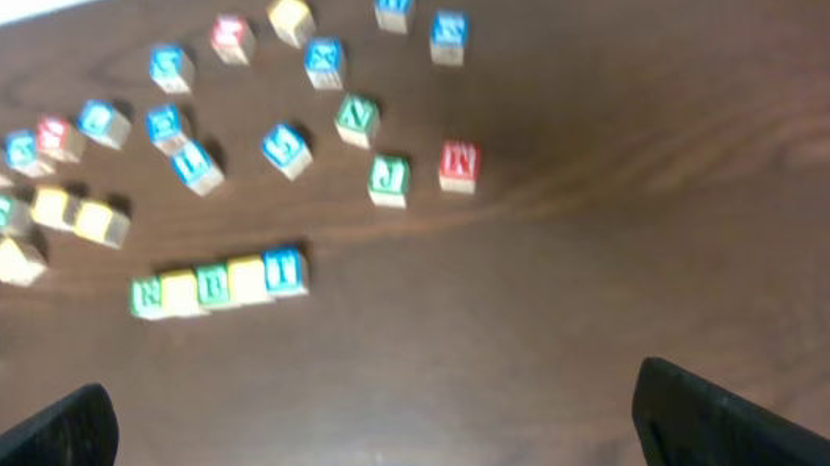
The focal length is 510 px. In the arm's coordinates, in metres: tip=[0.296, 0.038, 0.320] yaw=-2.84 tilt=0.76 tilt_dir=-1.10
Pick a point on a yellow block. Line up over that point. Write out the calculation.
Yellow block: pixel (246, 269)
Spot straight below the gripper: (427, 402)
Gap right in the picture ≈ -0.145 m
Gap up in the picture ≈ 0.105 m
Picture right, in the arm's axes = (cos(yaw), sin(yaw)) = (cos(-2.84), sin(-2.84)) = (-0.955, -0.297)
Picture up, in the arm's axes = (-sin(yaw), cos(yaw)) = (0.297, -0.955)
Move = gap right * picture right + gap up * picture up = -0.145 * (-0.955, -0.297) + 0.105 * (0.297, -0.955) = (0.170, -0.057) m
Target = tip + move = (0.296, 0.038) + (0.170, -0.057) = (0.466, -0.019) m
Length of the move = sqrt(0.170^2 + (-0.057)^2) = 0.179 m
Lined up before moving (within 0.02 m)? 0.179 >= 0.02, so no
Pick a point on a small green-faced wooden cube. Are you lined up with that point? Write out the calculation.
Small green-faced wooden cube: pixel (389, 169)
Spot straight below the gripper: (427, 402)
Gap right in the picture ≈ -0.024 m
Gap up in the picture ≈ 0.186 m
Picture right, in the arm's axes = (cos(yaw), sin(yaw)) = (cos(-2.84), sin(-2.84)) = (-0.955, -0.297)
Picture up, in the arm's axes = (-sin(yaw), cos(yaw)) = (0.297, -0.955)
Move = gap right * picture right + gap up * picture up = -0.024 * (-0.955, -0.297) + 0.186 * (0.297, -0.955) = (0.078, -0.171) m
Target = tip + move = (0.296, 0.038) + (0.078, -0.171) = (0.374, -0.133) m
Length of the move = sqrt(0.078^2 + (-0.171)^2) = 0.188 m
Lined up (within 0.02 m)? 0.188 >= 0.02, so no
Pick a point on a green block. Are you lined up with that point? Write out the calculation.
Green block: pixel (211, 276)
Spot straight below the gripper: (427, 402)
Gap right in the picture ≈ -0.176 m
Gap up in the picture ≈ 0.101 m
Picture right, in the arm's axes = (cos(yaw), sin(yaw)) = (cos(-2.84), sin(-2.84)) = (-0.955, -0.297)
Picture up, in the arm's axes = (-sin(yaw), cos(yaw)) = (0.297, -0.955)
Move = gap right * picture right + gap up * picture up = -0.176 * (-0.955, -0.297) + 0.101 * (0.297, -0.955) = (0.198, -0.044) m
Target = tip + move = (0.296, 0.038) + (0.198, -0.044) = (0.494, -0.006) m
Length of the move = sqrt(0.198^2 + (-0.044)^2) = 0.203 m
Lined up (within 0.02 m)? 0.203 >= 0.02, so no
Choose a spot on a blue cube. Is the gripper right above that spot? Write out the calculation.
Blue cube: pixel (285, 147)
Spot straight below the gripper: (427, 402)
Gap right in the picture ≈ -0.115 m
Gap up in the picture ≈ 0.214 m
Picture right, in the arm's axes = (cos(yaw), sin(yaw)) = (cos(-2.84), sin(-2.84)) = (-0.955, -0.297)
Picture up, in the arm's axes = (-sin(yaw), cos(yaw)) = (0.297, -0.955)
Move = gap right * picture right + gap up * picture up = -0.115 * (-0.955, -0.297) + 0.214 * (0.297, -0.955) = (0.173, -0.170) m
Target = tip + move = (0.296, 0.038) + (0.173, -0.170) = (0.469, -0.132) m
Length of the move = sqrt(0.173^2 + (-0.170)^2) = 0.243 m
Lined up (within 0.02 m)? 0.243 >= 0.02, so no
